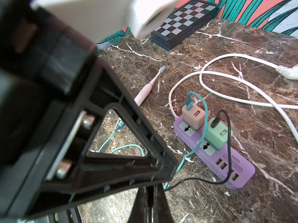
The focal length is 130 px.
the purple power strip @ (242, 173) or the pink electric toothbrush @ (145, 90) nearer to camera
purple power strip
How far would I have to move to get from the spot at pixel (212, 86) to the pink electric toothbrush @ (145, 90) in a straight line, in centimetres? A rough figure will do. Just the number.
18
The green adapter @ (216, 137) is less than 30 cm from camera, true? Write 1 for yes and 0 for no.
1
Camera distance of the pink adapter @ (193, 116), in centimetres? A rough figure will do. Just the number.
23
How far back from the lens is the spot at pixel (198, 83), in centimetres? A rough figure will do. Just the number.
36
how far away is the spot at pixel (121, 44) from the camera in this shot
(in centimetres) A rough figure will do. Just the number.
55
